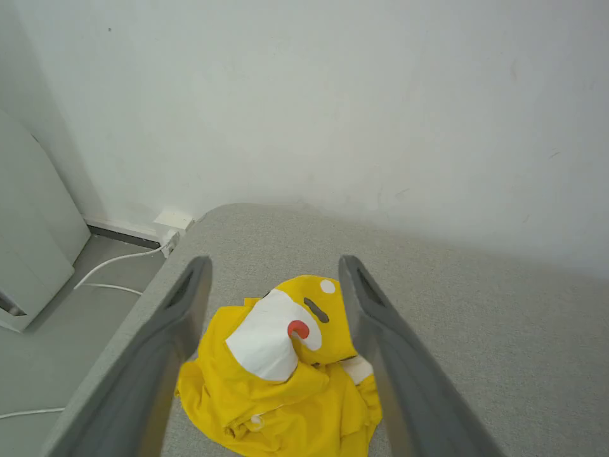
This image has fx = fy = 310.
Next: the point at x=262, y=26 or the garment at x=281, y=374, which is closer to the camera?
The garment at x=281, y=374.

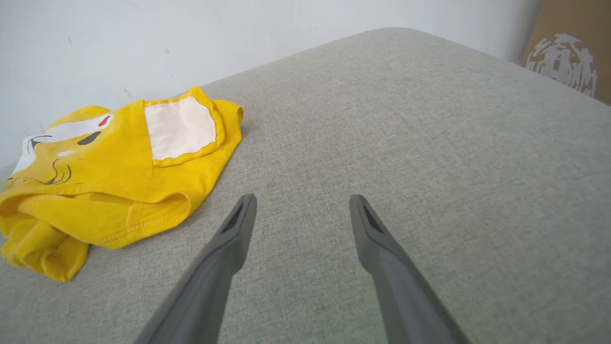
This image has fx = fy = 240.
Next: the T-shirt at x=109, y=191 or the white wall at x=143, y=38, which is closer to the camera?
The T-shirt.

